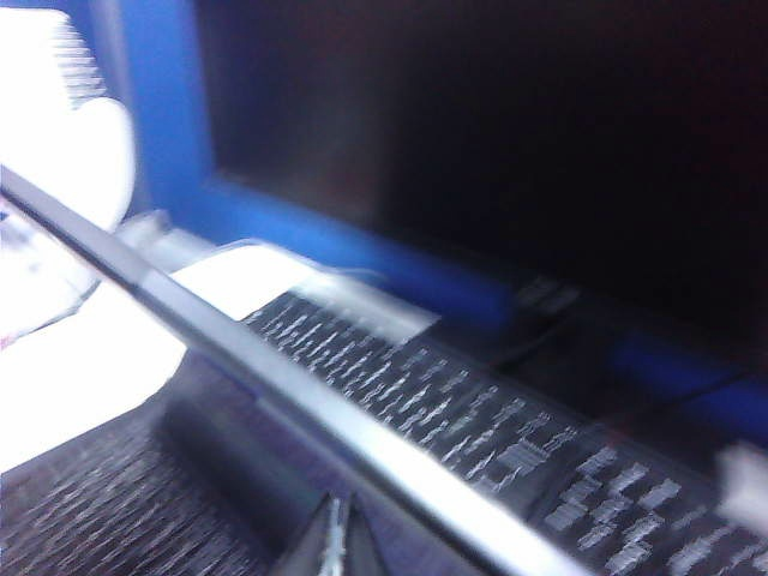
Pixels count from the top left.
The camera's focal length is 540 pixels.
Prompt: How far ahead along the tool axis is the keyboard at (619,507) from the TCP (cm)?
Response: 15.0

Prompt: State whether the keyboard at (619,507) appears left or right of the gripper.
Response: right

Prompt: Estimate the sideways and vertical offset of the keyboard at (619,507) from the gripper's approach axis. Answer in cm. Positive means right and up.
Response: [14.1, -20.0]

